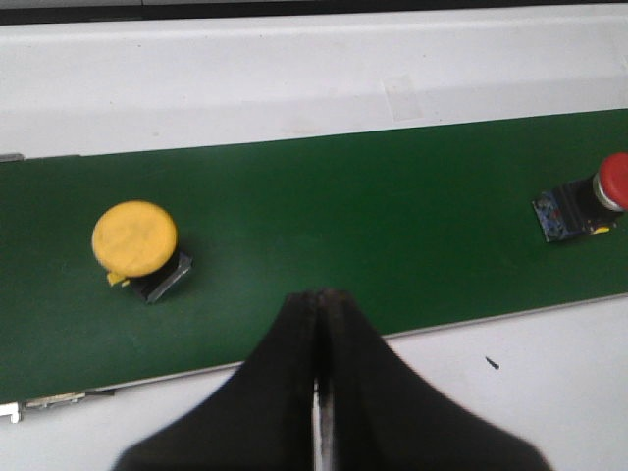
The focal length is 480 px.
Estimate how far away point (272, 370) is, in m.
0.080
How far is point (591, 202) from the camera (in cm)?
31.7
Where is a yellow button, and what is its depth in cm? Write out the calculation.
Location: (133, 237)
Endpoints: (134, 201), (134, 276)
Span in pixels = 276 - 201 = 75 px
Physical span ~ 3.8 cm
Distance from the camera = focal length * physical span / span in pixels = 480 * 3.8 / 75 = 24.3 cm
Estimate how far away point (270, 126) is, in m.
0.419
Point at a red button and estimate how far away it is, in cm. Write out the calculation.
Location: (613, 169)
Endpoints: (613, 154), (613, 200)
Span in pixels = 200 - 154 = 46 px
Physical span ~ 2.9 cm
Distance from the camera = focal length * physical span / span in pixels = 480 * 2.9 / 46 = 30.3 cm
